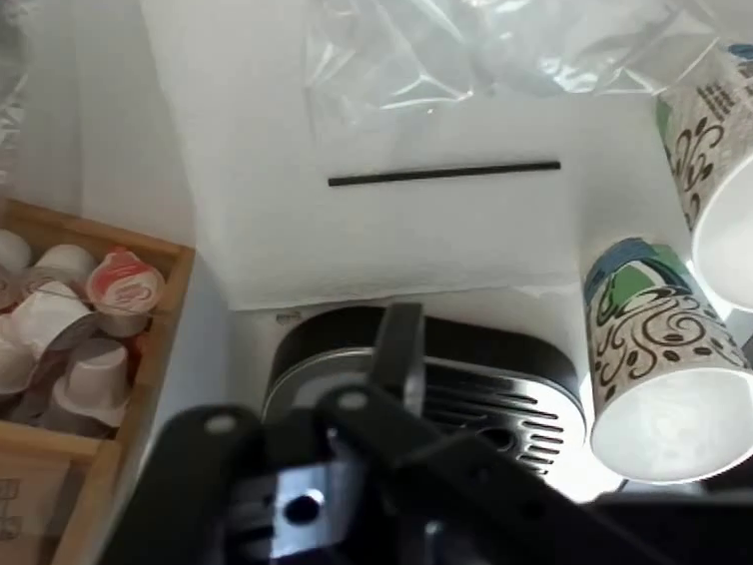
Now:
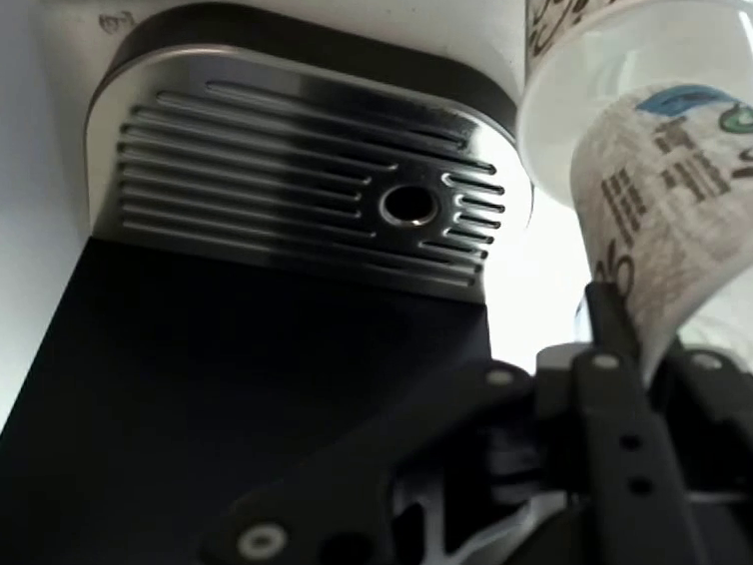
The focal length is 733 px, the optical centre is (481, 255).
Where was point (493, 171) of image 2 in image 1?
[556, 417]
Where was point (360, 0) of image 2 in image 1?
[461, 302]
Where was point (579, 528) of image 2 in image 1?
on the gripper
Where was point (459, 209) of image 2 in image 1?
[530, 442]
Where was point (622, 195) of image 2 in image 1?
hidden
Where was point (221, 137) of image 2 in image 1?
hidden
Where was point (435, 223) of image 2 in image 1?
[511, 451]
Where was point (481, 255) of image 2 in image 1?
[543, 472]
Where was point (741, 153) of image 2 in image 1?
hidden
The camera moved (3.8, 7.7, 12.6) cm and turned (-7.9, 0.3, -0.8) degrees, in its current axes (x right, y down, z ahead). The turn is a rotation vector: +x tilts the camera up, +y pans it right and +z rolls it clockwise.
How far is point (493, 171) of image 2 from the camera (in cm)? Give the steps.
Same point in image 1: (556, 417)
Lens distortion: small
Corrected for the turn = (556, 417) rotated by (7.9, -0.3, 0.8) degrees = (549, 314)
Shift in y = 314 - 171 = 143 px
Pixels from centre = 314 - 255 = 59 px
Depth = (focal length * move down - pixels from centre * move ahead) / shift = (733 * 7.7 - 59 * 12.6) / 143 = (5644.1 - 743.4) / 143 = 4900.7 / 143 = 34.3 cm
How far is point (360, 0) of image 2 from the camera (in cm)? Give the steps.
Same point in image 1: (461, 302)
Lens distortion: small
Corrected for the turn = (461, 302) rotated by (7.9, -0.3, 0.8) degrees = (457, 200)
Shift in y = 200 - 0 = 200 px
Pixels from centre = 200 - 255 = -55 px
Depth = (focal length * move down - pixels from centre * move ahead) / shift = (733 * 7.7 - (-55) * 12.6) / 200 = (5644.1 - (-693)) / 200 = 6337.1 / 200 = 31.7 cm
